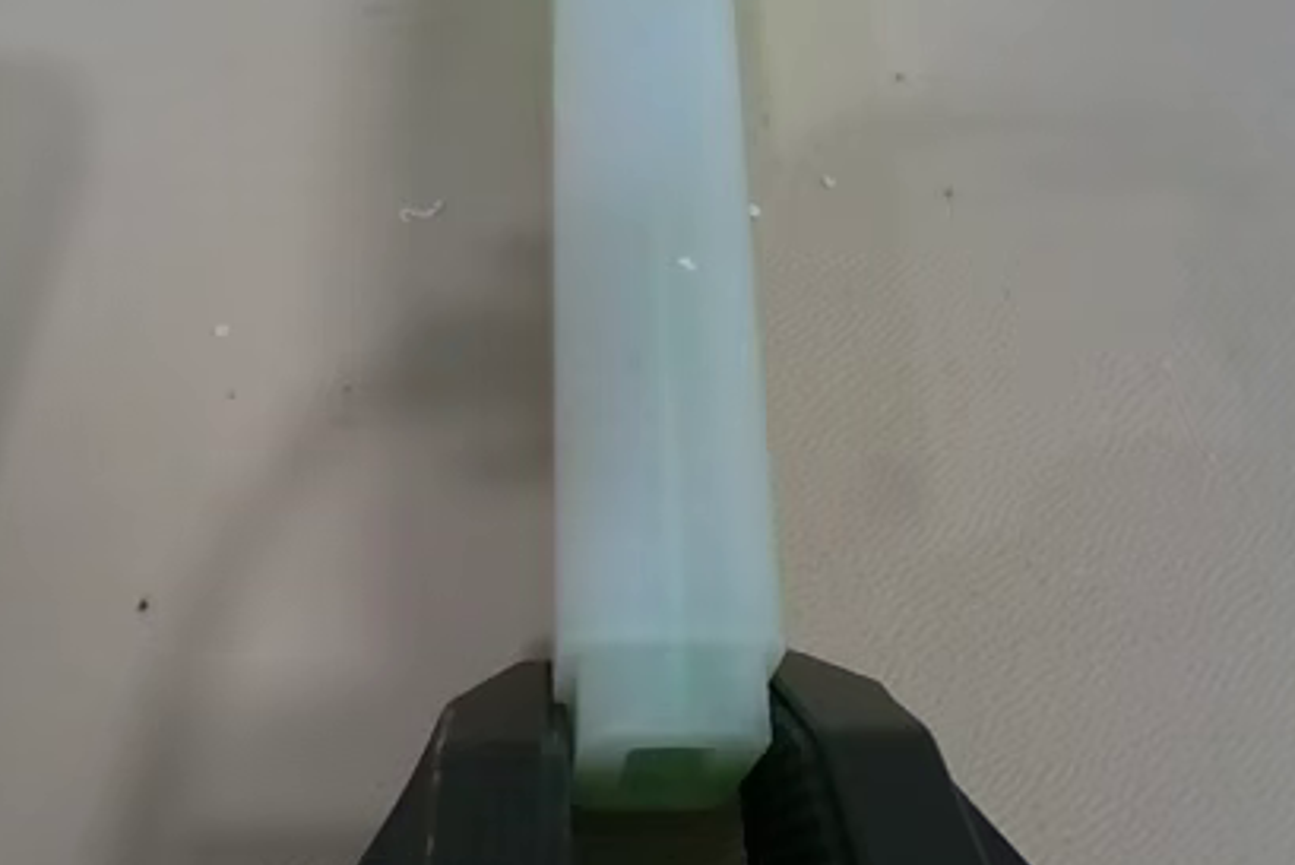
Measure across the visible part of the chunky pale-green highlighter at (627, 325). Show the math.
True size ≈ 1.5 cm
Opposite edges: (556, 326), (759, 325)
Apparent size = √((759 − 556)² + (326 − 325)²) = 203 px
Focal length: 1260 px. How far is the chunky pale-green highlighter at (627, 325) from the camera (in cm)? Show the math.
Distance = focal length × true size / apparent size = 1260 × 1.5 / 203 = 9.3 cm
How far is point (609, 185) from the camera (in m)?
0.096
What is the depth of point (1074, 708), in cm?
10.1
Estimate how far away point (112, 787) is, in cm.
10.2
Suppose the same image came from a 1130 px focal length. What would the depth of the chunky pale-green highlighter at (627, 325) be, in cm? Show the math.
Distance = focal length × true size / apparent size = 1130 × 1.5 / 203 = 8.3 cm
